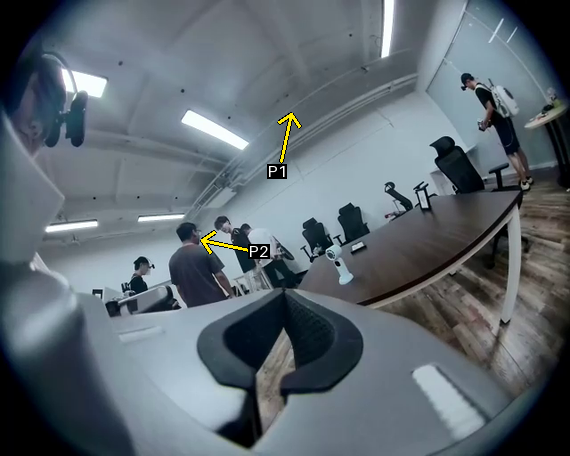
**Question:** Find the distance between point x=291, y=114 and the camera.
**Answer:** ~2.73m.

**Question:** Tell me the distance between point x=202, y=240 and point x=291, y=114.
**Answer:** ~5.26m.

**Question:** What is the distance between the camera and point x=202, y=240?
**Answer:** ~4.88m.

